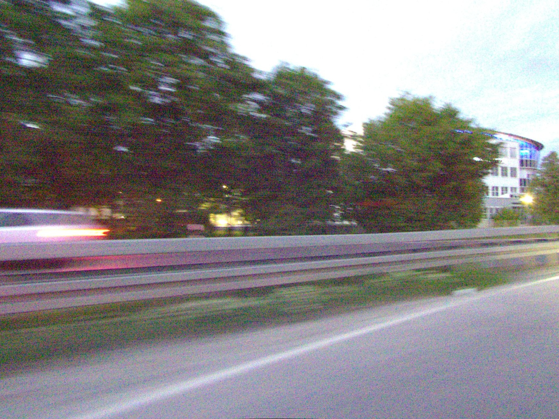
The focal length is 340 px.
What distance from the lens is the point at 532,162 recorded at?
225ft

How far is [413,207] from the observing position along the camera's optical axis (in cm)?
2363

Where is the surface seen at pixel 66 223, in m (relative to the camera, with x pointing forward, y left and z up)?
(9.69, 5.98, -0.39)

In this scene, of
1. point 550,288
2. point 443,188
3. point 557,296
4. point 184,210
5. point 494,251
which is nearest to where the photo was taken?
point 557,296

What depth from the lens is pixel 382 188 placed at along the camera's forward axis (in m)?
24.2

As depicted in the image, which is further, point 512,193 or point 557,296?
point 512,193

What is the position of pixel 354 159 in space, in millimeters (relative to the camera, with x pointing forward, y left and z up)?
(25537, -5570, 3604)

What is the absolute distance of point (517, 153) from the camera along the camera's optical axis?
220 feet

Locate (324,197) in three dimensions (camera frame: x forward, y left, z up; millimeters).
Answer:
(20331, -2683, 655)

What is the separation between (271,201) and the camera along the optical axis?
20.0 m

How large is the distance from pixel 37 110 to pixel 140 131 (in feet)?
12.8

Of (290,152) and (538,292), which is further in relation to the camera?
(290,152)

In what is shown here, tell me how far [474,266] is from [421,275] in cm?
116

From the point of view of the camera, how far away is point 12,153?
1315 centimetres

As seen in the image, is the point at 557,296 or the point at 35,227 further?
the point at 35,227

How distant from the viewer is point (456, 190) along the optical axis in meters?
26.4

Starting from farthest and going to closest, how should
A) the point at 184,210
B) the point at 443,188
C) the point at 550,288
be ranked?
the point at 443,188 → the point at 184,210 → the point at 550,288

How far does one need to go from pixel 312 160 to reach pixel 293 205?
8.89 ft

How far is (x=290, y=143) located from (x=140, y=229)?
8.76 m

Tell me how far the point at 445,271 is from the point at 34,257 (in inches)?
322

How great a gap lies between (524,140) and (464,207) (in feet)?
184

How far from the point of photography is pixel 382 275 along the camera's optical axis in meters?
6.88

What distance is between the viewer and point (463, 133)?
22.6 metres
